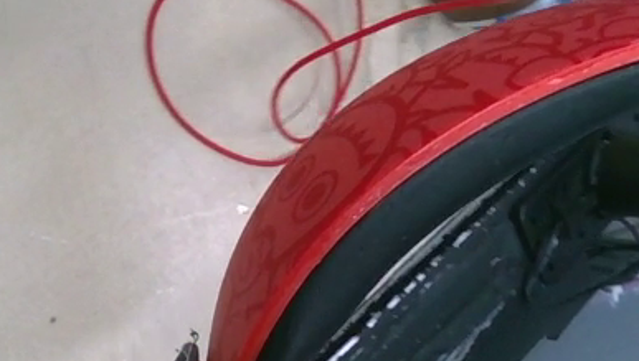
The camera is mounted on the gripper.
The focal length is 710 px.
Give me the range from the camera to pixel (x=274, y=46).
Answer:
That's 38.9 centimeters.
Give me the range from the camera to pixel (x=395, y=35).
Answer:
That's 43.8 centimeters.
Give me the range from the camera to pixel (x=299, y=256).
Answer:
That's 10.5 centimeters.
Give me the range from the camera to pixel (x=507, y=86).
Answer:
That's 10.3 centimeters.
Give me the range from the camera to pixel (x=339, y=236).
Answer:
That's 10.4 centimeters.
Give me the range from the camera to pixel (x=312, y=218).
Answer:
That's 10.8 centimeters.
